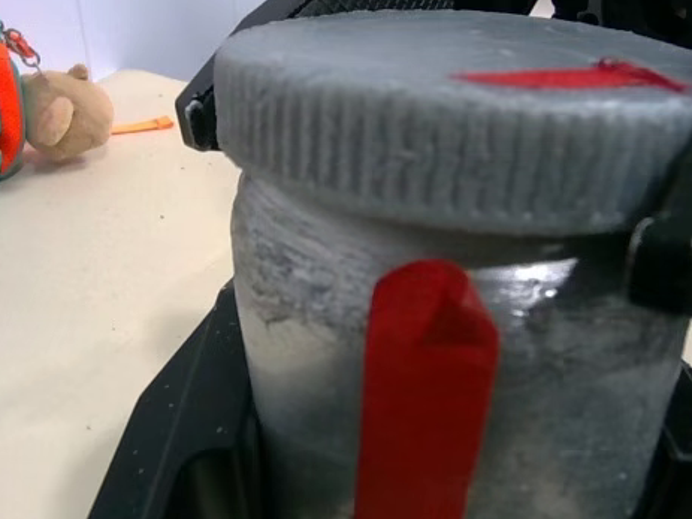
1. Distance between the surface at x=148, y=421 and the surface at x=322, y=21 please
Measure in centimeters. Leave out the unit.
5.0
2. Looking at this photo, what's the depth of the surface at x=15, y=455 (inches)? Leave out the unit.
10.0
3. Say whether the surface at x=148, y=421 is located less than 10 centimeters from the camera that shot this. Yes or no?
yes
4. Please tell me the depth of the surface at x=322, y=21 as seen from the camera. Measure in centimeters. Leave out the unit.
7.2
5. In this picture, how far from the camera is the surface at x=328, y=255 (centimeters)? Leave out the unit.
5.6
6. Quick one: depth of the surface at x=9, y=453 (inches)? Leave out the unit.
10.1
